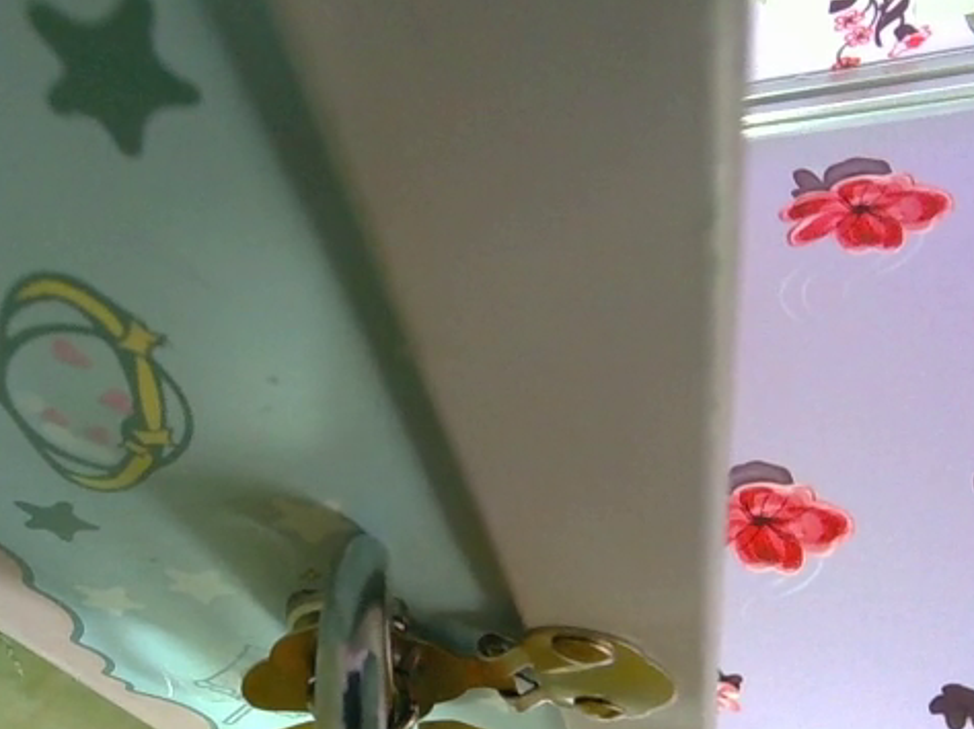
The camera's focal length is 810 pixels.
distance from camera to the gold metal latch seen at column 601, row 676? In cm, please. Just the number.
8.5
